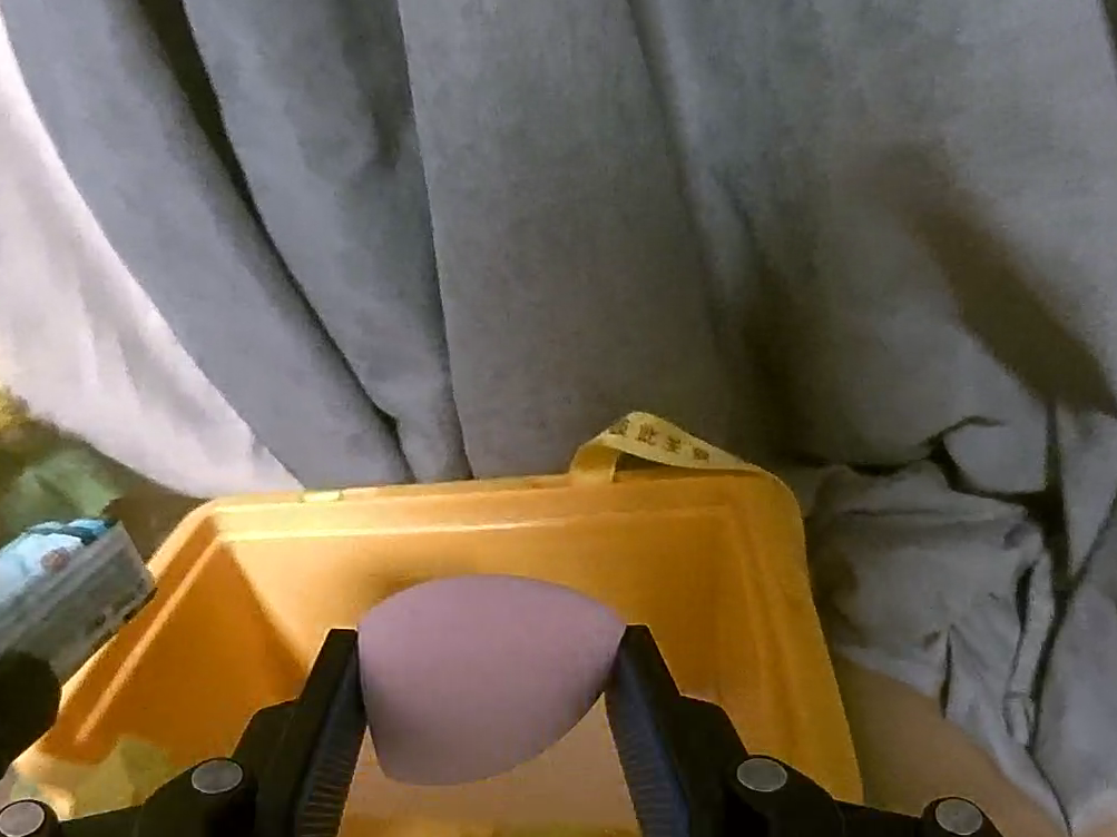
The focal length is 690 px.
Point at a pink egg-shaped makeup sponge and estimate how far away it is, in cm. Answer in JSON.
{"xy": [472, 669], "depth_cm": 10.0}
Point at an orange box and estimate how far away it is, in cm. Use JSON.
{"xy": [688, 553], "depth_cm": 30.4}
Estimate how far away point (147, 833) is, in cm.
6.0
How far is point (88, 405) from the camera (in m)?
0.406
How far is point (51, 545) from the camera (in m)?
0.135
